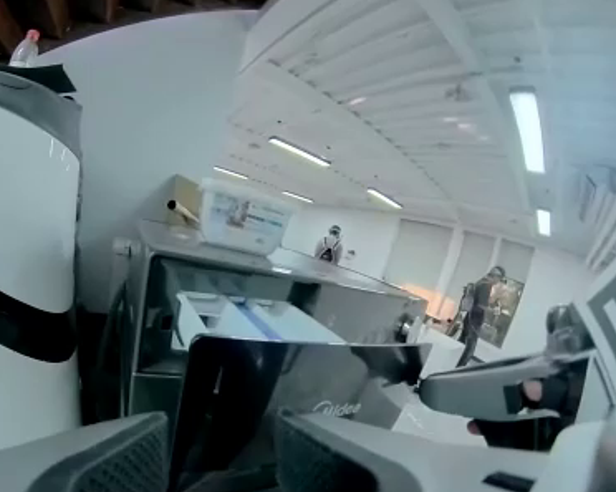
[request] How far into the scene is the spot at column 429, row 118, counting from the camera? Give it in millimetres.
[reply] around 2743 mm
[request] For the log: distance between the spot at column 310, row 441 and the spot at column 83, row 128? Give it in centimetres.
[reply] around 165.0 cm
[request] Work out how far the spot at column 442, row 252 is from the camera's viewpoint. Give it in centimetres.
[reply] around 550.0 cm
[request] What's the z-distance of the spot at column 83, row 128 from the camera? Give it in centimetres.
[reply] around 97.2 cm
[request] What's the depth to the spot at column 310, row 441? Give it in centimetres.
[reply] around 6.8 cm
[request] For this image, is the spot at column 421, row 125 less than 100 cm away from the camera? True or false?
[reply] false
